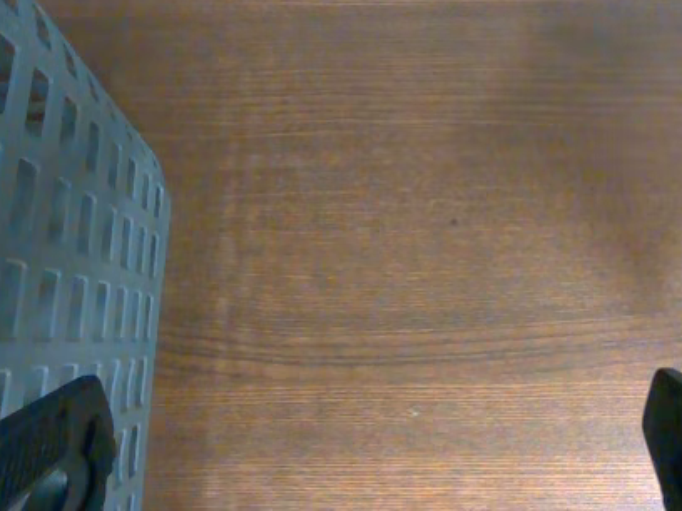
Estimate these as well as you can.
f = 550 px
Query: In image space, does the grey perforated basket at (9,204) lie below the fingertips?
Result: Nope.
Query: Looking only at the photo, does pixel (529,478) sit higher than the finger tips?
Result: Nope.
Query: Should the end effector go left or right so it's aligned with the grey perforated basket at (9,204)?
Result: Left.
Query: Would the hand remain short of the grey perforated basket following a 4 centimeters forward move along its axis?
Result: Yep.
